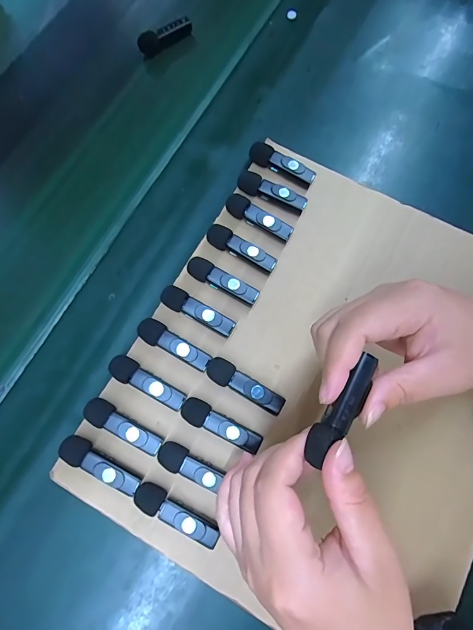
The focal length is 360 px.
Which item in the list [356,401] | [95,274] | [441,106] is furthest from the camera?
[441,106]

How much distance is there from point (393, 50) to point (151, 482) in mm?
494

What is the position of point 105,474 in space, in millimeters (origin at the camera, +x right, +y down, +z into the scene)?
(-94, 115, 257)

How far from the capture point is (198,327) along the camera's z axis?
0.301 m

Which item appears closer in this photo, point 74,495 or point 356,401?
point 356,401

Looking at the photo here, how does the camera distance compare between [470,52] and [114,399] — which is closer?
[114,399]

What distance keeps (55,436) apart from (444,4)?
62.4cm

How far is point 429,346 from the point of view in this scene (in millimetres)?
194

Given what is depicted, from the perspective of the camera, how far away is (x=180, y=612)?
25.2cm

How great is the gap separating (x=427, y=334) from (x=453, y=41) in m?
0.392

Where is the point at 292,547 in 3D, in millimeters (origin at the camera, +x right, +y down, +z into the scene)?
(24, 101, 155)

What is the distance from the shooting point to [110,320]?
30.6 centimetres

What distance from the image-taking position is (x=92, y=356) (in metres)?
0.299

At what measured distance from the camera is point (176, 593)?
0.834 ft

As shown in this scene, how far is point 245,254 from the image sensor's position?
0.992 ft

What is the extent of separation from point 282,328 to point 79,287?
188 mm

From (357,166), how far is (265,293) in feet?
0.529

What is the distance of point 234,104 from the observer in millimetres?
370

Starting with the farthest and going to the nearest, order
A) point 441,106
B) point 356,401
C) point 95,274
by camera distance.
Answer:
point 441,106
point 95,274
point 356,401

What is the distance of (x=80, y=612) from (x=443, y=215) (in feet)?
1.418

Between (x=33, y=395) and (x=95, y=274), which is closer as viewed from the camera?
(x=33, y=395)

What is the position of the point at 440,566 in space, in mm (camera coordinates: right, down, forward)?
(147, 181, 256)

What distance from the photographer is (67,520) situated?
26.3 cm
